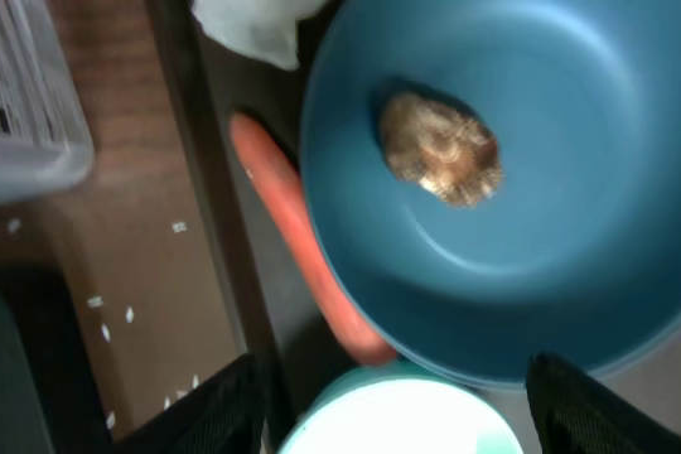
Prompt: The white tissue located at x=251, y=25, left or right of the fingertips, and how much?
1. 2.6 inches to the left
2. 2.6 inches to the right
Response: 1

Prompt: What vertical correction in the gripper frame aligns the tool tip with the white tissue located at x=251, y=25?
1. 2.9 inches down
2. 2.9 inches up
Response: 2

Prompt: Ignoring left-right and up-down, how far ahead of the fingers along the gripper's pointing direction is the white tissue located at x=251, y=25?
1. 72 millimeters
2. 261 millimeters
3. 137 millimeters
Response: 3

